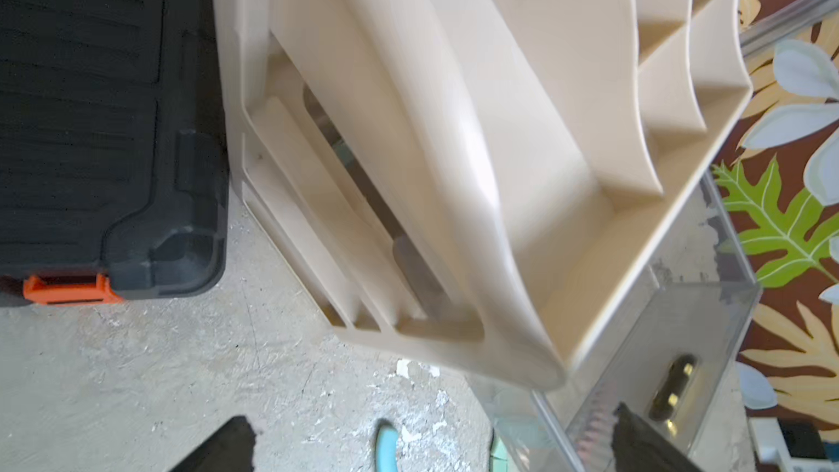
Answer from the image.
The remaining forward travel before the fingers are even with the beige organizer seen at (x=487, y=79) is 8.9cm.
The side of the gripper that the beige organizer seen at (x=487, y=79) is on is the right.
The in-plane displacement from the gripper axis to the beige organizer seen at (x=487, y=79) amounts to 1.9cm to the right and 7.2cm up.
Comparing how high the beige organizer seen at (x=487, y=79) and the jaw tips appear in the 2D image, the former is higher.
